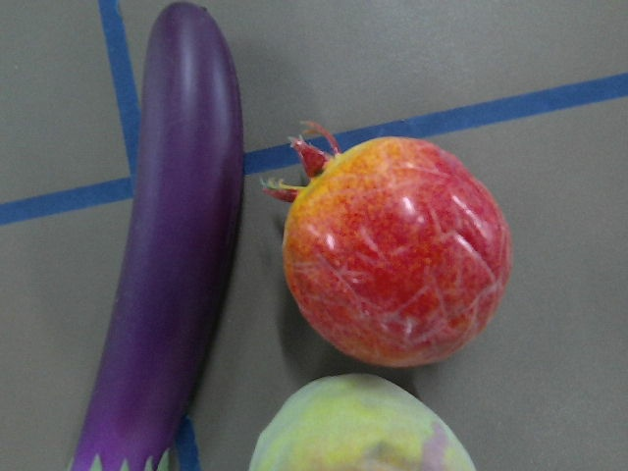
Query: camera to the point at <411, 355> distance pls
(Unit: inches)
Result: 5.4 inches
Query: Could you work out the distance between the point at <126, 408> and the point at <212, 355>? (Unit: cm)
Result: 4.2 centimetres
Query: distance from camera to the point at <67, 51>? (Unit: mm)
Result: 214 millimetres
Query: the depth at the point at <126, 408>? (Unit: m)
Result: 0.174 metres
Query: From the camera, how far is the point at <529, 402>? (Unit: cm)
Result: 19.3 centimetres
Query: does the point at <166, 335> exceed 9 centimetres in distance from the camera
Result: Yes
